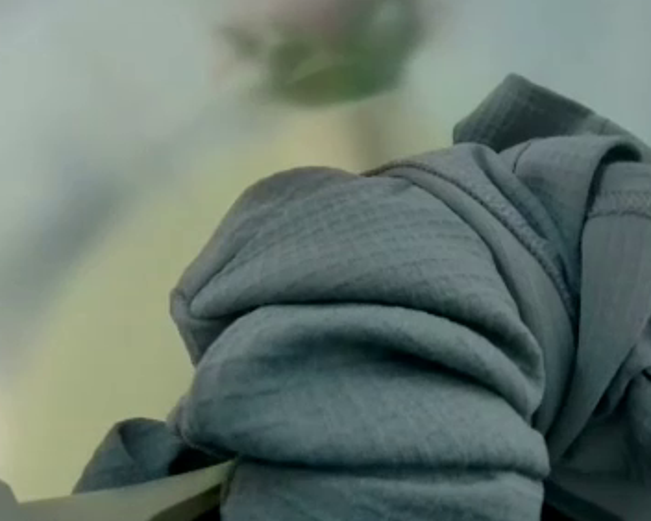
**When you look at this picture and think about how far things are from the camera, which would you say is nearer, the spot at pixel (245, 89) or the spot at pixel (411, 82)?**
the spot at pixel (411, 82)

**Which is nearer to us in this shot, the spot at pixel (184, 108) or the spot at pixel (132, 193)?**
the spot at pixel (132, 193)

**The spot at pixel (209, 82) — depth?**
77.8 centimetres

